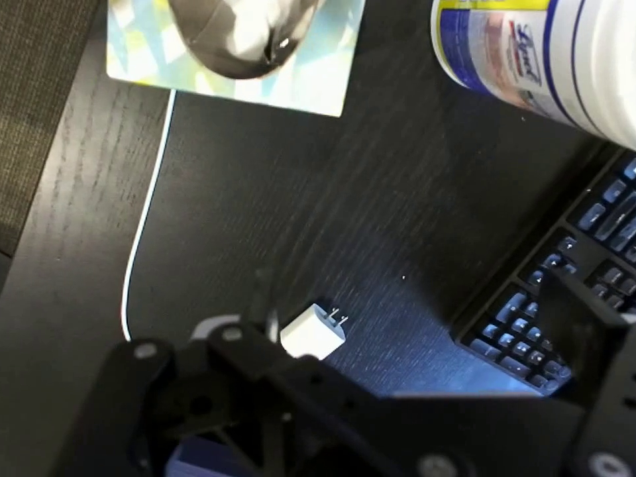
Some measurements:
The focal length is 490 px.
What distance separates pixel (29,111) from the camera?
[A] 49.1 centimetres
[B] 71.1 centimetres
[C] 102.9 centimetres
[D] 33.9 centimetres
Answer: [C]
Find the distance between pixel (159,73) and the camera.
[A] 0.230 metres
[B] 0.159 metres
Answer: [A]
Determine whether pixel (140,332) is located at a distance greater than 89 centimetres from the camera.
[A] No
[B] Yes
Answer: [A]
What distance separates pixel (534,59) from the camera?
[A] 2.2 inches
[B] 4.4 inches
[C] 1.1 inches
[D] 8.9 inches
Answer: [D]
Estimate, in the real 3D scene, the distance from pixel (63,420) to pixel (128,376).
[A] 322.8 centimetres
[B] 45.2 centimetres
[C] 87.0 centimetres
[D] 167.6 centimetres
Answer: [B]
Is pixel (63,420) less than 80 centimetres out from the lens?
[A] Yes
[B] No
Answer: [A]
